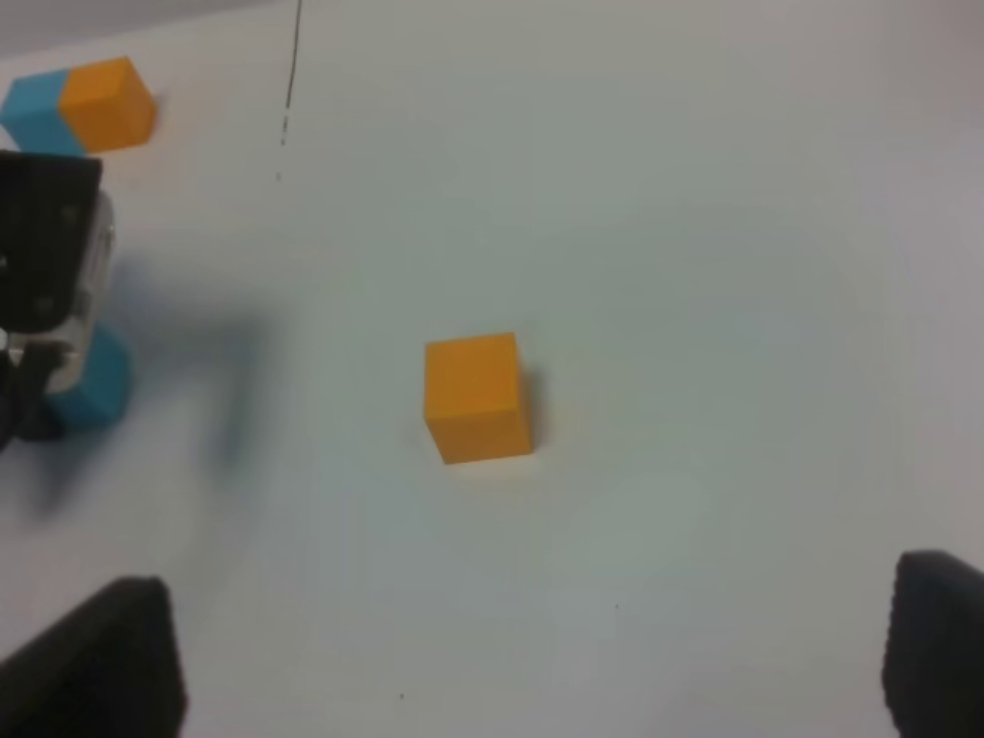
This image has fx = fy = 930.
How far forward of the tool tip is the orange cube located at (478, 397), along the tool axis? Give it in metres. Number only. 0.204
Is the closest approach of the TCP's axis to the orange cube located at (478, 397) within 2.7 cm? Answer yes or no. no
